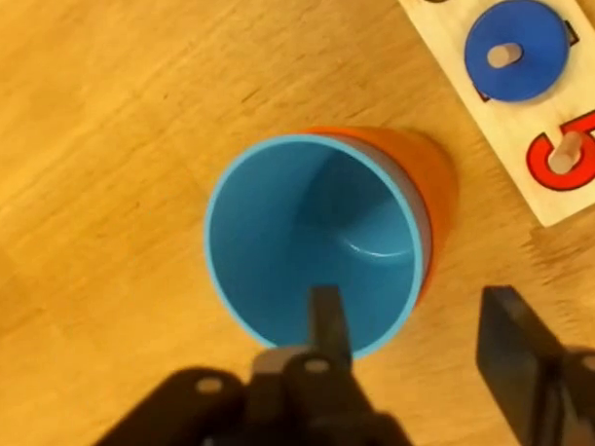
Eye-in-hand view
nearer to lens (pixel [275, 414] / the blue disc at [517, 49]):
pixel [275, 414]
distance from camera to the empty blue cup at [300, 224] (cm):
32
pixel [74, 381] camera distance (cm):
44
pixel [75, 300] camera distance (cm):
42
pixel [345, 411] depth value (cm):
11
